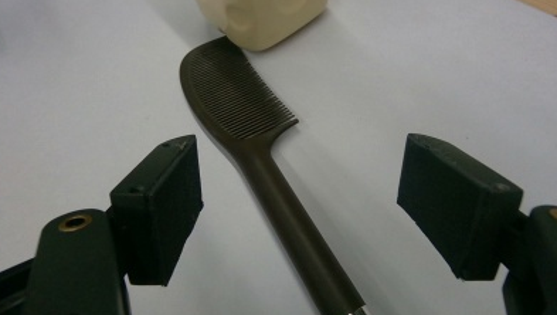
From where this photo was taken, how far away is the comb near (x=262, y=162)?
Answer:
17.2cm
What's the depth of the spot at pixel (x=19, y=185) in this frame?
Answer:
20.0cm
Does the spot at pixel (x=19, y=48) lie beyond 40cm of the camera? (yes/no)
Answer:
no
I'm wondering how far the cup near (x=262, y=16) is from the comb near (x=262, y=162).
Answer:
9.5cm
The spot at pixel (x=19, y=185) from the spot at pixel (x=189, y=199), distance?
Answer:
17.9cm
